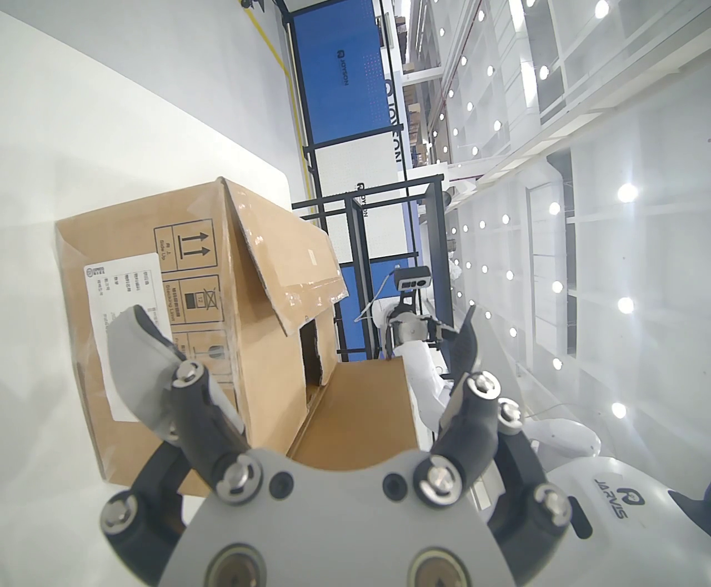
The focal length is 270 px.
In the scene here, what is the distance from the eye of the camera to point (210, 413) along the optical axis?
7.7cm

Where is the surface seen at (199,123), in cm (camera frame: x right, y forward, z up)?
(-22.0, 40.1, 27.2)

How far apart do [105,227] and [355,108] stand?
330.4 centimetres

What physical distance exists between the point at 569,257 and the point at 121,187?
528.7 cm

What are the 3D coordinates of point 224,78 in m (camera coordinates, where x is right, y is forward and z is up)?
(-0.704, 1.542, 1.339)

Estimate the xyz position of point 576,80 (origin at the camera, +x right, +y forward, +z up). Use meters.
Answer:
(3.093, 3.116, 2.841)

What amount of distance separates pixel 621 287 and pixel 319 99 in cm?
439.8

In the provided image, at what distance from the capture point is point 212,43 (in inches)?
56.96

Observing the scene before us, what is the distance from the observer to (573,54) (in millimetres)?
3038

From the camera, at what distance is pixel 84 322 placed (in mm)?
193

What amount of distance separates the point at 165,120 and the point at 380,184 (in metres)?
2.856

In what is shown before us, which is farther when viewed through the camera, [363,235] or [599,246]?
[599,246]

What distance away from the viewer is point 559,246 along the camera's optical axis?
405.5 cm

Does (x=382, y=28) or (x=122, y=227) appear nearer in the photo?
(x=122, y=227)

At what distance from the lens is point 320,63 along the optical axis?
9.079 ft

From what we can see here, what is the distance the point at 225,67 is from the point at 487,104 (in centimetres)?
474.2

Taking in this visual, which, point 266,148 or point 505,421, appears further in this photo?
point 266,148

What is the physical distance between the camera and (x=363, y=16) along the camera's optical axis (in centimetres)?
258.0

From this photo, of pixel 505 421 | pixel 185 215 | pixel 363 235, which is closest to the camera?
pixel 505 421

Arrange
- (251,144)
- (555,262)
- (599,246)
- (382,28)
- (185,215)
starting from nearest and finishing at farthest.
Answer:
(185,215) < (251,144) < (382,28) < (599,246) < (555,262)

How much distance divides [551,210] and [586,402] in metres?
3.032

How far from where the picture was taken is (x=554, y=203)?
3980 mm

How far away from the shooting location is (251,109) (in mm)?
1879
